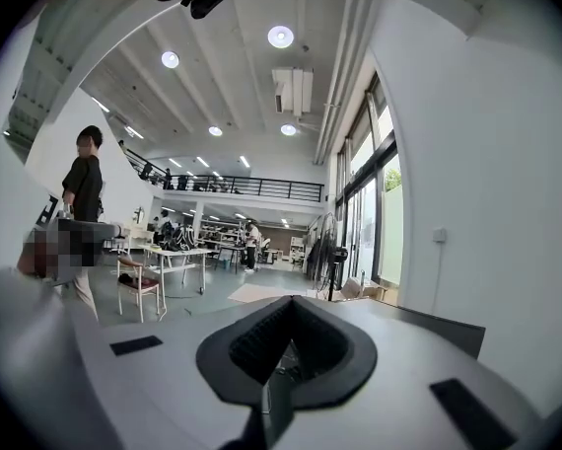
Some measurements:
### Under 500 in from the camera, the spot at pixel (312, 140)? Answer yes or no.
Yes.

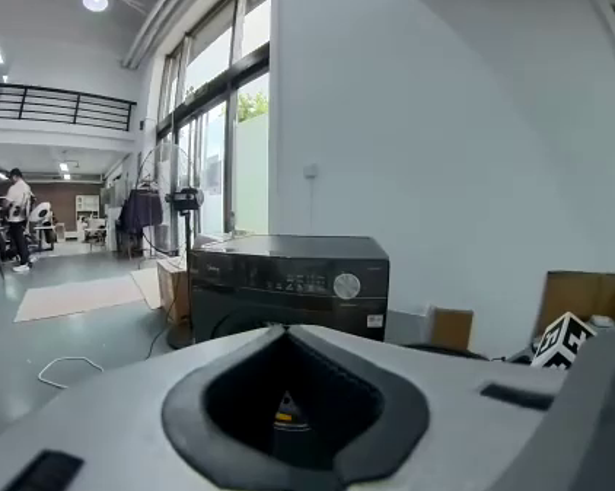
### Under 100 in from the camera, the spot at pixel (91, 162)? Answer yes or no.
No.

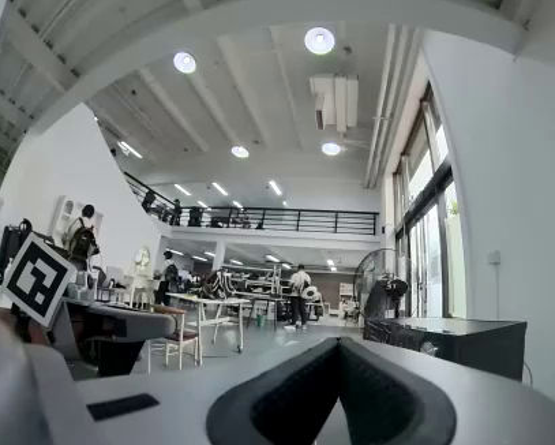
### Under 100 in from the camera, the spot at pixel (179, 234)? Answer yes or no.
No.

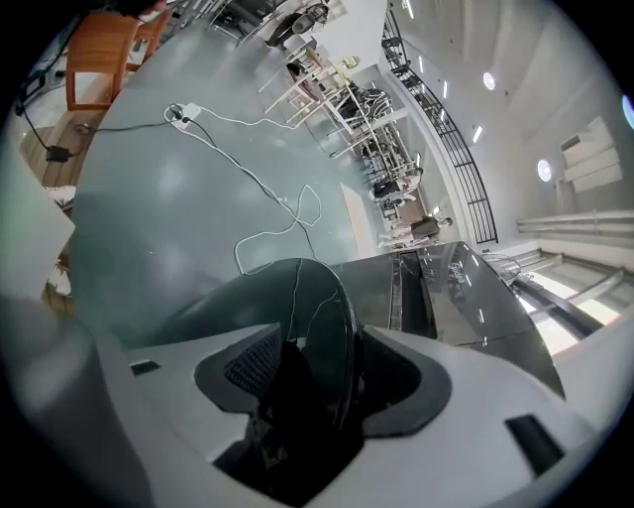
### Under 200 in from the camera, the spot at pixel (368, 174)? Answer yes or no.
Yes.

